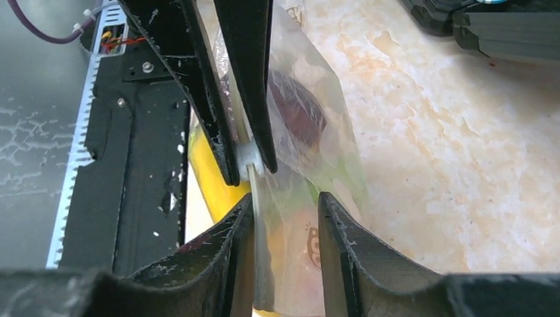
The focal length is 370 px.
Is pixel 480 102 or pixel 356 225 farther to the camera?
pixel 480 102

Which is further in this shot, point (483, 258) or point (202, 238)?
point (483, 258)

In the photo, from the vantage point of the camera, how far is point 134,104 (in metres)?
0.441

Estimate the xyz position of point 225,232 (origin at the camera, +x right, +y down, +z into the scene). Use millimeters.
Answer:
(-15, 20, 102)

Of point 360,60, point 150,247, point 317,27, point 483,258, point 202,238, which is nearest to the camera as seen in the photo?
point 202,238

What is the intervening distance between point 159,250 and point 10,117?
0.854 feet

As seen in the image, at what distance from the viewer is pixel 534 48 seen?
297 millimetres

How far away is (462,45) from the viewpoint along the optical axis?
385mm

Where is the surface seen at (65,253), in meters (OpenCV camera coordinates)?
(-0.207, 0.091, 0.366)

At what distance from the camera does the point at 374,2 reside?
1.591 ft

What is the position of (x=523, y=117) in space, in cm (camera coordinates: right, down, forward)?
(26.8, -4.5, 38.7)

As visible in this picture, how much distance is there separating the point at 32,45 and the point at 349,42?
421 mm

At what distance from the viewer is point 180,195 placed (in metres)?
0.387

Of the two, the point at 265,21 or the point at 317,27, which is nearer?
the point at 265,21

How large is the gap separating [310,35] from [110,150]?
0.276 metres

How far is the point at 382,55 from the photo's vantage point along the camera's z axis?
443 mm

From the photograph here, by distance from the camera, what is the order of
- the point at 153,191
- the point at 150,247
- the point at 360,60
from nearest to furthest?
the point at 150,247 < the point at 153,191 < the point at 360,60

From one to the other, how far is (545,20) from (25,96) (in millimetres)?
555

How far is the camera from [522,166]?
0.363 metres

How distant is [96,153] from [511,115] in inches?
18.08

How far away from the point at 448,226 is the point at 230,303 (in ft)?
1.042

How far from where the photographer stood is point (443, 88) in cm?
41.4

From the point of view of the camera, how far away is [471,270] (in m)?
0.325
